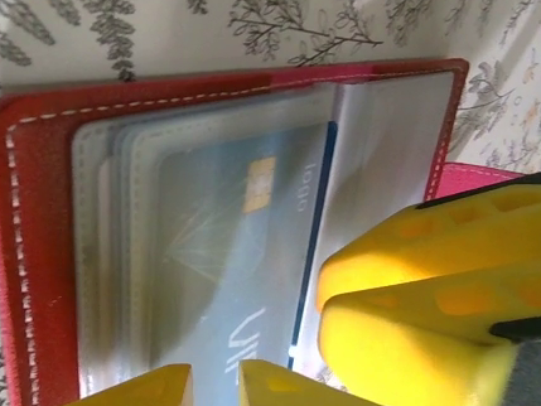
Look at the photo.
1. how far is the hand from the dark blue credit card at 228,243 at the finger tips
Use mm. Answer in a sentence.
From the fingertips, the distance to the dark blue credit card at 228,243 comes to 28 mm.
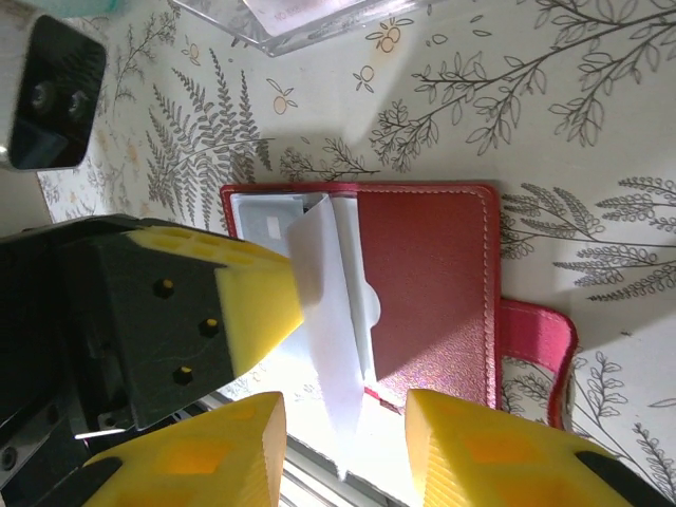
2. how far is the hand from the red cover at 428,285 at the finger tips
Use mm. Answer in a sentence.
From the fingertips, the distance to the red cover at 428,285 comes to 72 mm.
